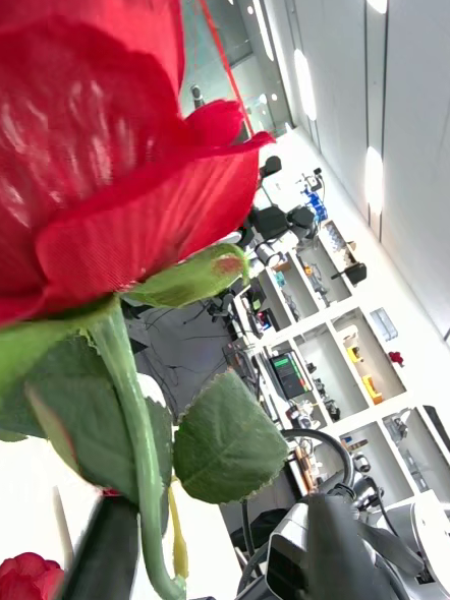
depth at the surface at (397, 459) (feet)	16
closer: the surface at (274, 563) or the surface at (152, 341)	surface at (274, 563)
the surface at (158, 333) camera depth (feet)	10
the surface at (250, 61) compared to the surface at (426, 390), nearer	surface at (426, 390)
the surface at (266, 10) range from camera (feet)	18
